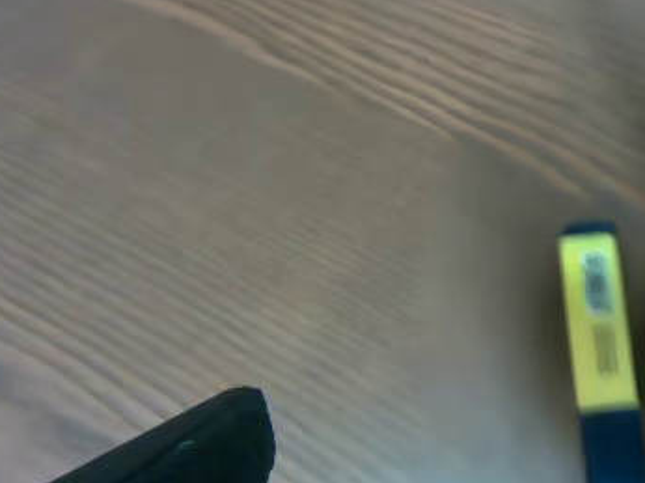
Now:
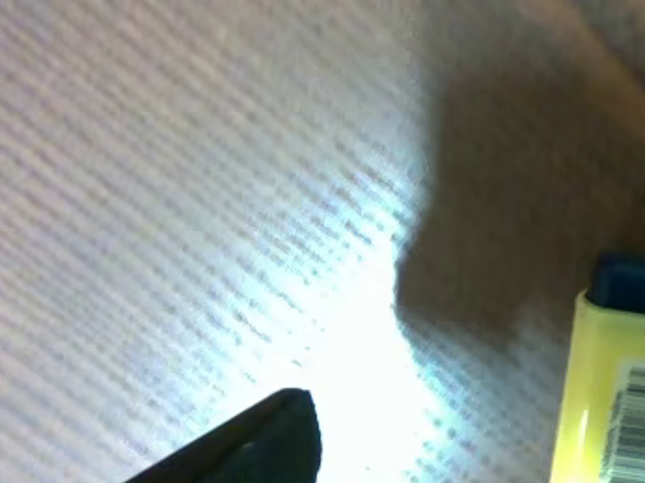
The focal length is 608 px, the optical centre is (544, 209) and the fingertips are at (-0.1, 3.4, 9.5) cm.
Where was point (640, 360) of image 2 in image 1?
[587, 251]
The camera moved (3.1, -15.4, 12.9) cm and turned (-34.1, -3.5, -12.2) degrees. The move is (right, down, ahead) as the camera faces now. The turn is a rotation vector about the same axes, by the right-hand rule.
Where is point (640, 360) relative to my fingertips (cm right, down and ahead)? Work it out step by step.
In image 1: (587, 251)
Lens distortion: small
With the camera's turn undone = (587, 251) rotated by (34.1, 3.5, 12.2) degrees = (667, -127)
Parallax in y = -127 - 360 = -487 px
Pixels from centre = -127 - 209 = -336 px
Depth = (focal length · move down - pixels from centre · move ahead) / parallax = (608 · (-15.4) - (-336) · 12.9) / (-487) = (-9363.2 - (-4334.4)) / (-487) = -5028.8 / (-487) = 10.3 cm
Right of the camera = (x - centre x) · depth / focal length = (640 - 544) · 10.3 / 608 = 1.6 cm
Down from the camera = (y - centre y) · depth / focal length = (360 - 209) · 10.3 / 608 = 2.6 cm
From the fingertips = (right, down, depth) - fingertips = (1.6, 2.6, 10.3) - (-0.1, 3.4, 9.5) = (1.7, -0.8, 0.8) cm
Between the fingers? maybe
